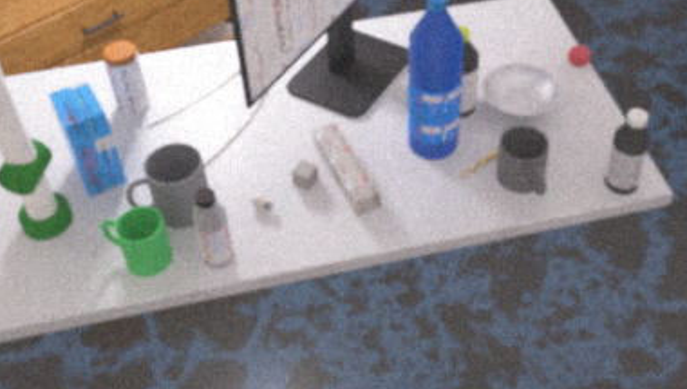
- the spot at pixel (170,317) minus the mug at (145,252) depth: 3.4 feet.
- distance the spot at pixel (51,225) to the spot at pixel (170,317): 3.3 feet.
- viewer distance to the spot at pixel (75,134): 4.6 feet.
- the mug at (145,252) → the spot at pixel (340,134) length: 1.3 feet.
- sensor-to-spot at pixel (534,33) distance: 5.7 feet.
- the spot at pixel (51,225) depth from viewpoint: 4.7 feet.
- camera range to the spot at pixel (340,134): 5.0 feet.
